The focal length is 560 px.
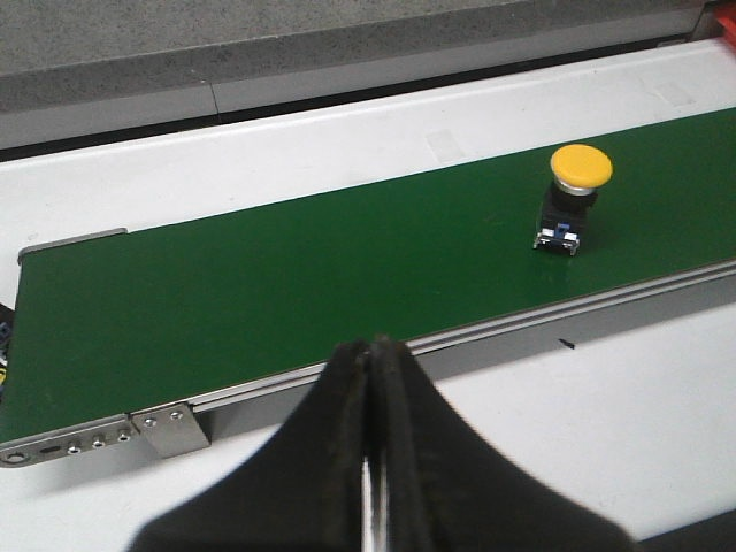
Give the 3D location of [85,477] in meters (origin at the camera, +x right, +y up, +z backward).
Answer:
(-0.192, -0.154, -0.386)

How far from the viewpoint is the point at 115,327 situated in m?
0.38

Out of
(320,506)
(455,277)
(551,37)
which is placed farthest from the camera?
(551,37)

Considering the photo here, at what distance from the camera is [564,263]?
0.41 m

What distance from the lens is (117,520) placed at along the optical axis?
369mm

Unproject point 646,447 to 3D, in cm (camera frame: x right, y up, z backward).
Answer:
(19.3, -13.7, -39.6)

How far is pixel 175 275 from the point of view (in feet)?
1.34

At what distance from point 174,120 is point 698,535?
0.58 m

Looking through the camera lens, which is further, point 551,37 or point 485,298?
point 551,37

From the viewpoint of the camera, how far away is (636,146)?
1.584ft

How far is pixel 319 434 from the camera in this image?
0.08m

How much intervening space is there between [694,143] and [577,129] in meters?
0.14

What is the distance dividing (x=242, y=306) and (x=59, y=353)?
0.388 ft

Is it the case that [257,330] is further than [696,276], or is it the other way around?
[696,276]

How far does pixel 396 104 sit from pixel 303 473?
603mm

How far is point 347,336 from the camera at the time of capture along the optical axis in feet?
1.23

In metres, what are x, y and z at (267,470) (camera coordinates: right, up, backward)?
(-0.013, -0.027, -0.070)

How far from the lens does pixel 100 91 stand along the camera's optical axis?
55.6 cm

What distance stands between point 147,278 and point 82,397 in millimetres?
91

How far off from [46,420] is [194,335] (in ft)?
0.32

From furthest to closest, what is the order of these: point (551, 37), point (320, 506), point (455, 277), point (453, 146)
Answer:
point (551, 37)
point (453, 146)
point (455, 277)
point (320, 506)

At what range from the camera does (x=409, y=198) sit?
0.45 metres
